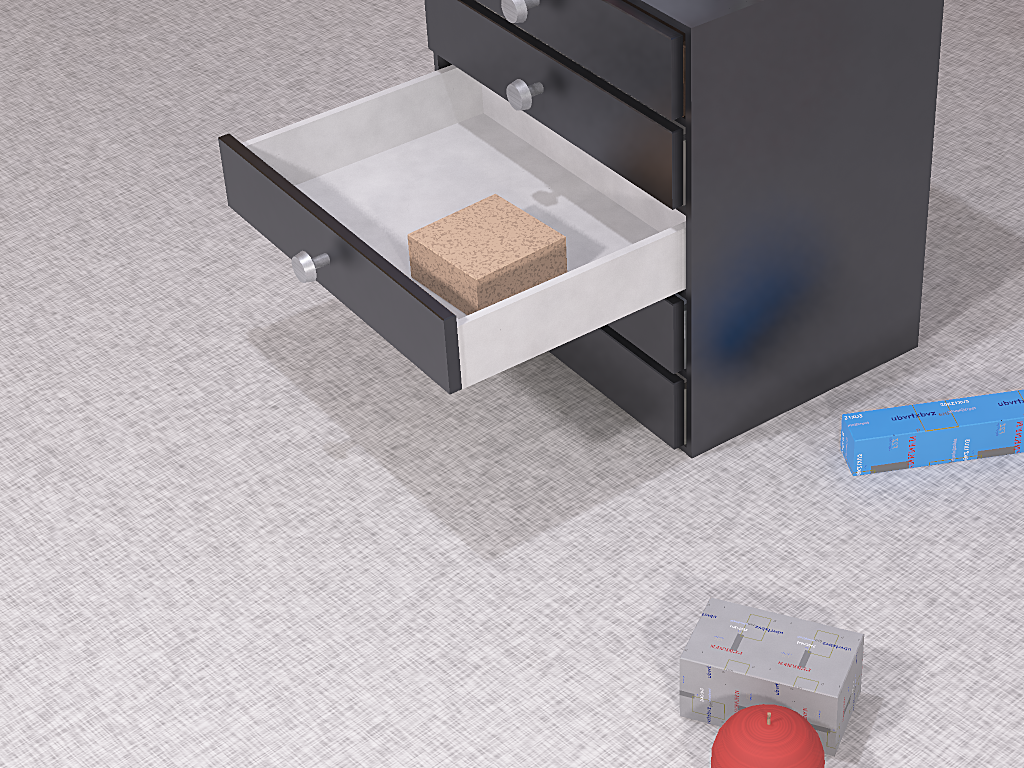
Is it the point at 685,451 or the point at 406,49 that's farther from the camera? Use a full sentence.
Between the point at 685,451 and the point at 406,49, the one lying at greater depth is the point at 406,49.
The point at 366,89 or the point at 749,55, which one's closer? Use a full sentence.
When the point at 749,55 and the point at 366,89 are compared by distance to the camera, the closer is the point at 749,55.
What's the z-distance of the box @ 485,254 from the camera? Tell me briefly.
The box @ 485,254 lies at roughly 180 cm from the camera.
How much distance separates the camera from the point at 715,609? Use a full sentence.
The distance between the lens and the point at 715,609 is 167 cm.
